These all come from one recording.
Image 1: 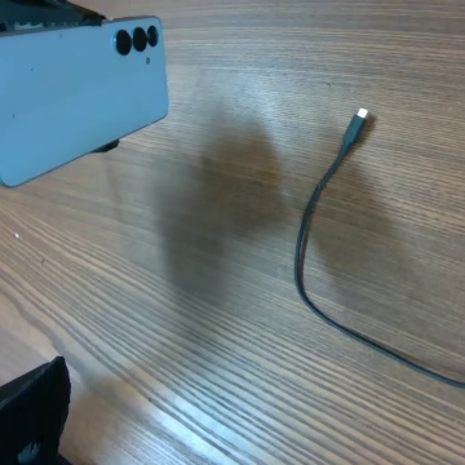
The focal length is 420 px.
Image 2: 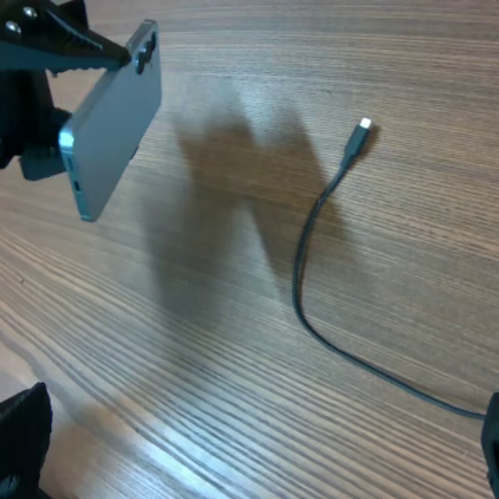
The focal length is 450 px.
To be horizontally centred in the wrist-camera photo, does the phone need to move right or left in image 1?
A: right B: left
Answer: A
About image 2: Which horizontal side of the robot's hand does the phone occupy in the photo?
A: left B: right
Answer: A
